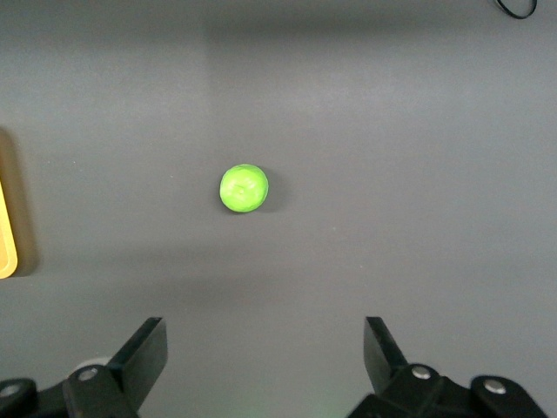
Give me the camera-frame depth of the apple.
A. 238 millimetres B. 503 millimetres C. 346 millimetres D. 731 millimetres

B

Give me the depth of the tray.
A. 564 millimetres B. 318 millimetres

A

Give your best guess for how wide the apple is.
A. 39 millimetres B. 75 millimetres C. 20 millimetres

B

